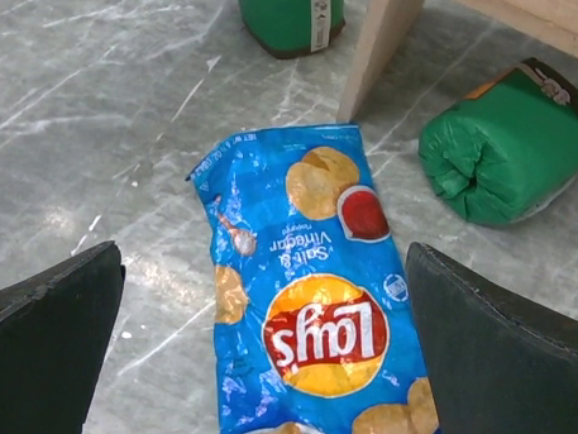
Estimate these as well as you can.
[request] Does a rightward nudge carry the green-wrapped paper towel roll @ <511, 146> toward the centre or away from the centre of the image?
[reply] Away from the centre
[request] If the gripper's lateral error is its position minus the green-wrapped paper towel roll @ <511, 146>'s, with rightward positive in the camera view, is that error positive or negative?
[reply] Negative
